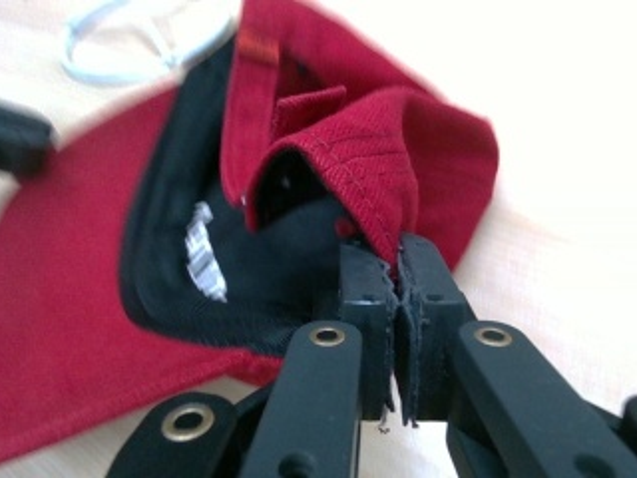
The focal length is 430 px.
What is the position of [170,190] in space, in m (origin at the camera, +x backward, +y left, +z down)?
(-0.194, 0.065, -0.021)

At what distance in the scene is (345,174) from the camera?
0.319ft

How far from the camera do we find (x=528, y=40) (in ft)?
0.935

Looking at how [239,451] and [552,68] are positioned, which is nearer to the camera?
[239,451]

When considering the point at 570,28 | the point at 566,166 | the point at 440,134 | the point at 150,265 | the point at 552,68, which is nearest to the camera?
the point at 440,134

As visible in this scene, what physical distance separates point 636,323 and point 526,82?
163 mm

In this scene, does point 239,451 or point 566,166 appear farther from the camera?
point 566,166

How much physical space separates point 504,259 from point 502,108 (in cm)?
10.9

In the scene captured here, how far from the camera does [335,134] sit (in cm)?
10.3

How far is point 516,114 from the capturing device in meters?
0.242

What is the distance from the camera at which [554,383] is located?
2.19 inches

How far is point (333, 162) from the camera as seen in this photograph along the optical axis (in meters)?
0.097

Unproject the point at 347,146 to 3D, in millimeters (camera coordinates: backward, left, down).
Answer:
(-102, -7, -22)

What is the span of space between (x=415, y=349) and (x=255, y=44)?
15.8cm

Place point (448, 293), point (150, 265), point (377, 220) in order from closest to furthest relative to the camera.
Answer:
point (448, 293)
point (377, 220)
point (150, 265)

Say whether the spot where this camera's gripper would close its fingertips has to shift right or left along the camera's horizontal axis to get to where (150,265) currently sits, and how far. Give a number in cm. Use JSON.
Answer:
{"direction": "left", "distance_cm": 8.4}

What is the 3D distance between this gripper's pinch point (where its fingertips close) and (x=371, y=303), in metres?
0.035

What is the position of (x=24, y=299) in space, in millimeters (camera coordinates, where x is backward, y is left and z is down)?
(-203, 132, 27)

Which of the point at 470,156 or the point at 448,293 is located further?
the point at 470,156

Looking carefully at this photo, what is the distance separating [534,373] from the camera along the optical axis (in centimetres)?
5.8

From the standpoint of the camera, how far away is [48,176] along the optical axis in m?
0.241

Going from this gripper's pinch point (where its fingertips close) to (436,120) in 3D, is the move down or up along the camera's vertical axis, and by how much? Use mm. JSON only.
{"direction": "up", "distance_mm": 49}

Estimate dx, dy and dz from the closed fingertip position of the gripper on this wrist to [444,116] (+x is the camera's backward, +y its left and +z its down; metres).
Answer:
(-0.044, -0.030, -0.051)

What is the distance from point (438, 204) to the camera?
171mm

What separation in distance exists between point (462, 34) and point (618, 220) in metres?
0.182

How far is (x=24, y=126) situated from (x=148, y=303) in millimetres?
128

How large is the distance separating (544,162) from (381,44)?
0.155 m
